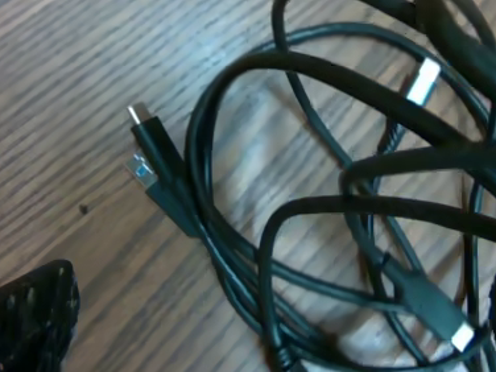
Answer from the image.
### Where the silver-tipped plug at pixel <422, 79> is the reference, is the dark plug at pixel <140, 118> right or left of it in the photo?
Left

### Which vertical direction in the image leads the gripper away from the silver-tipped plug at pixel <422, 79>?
Down

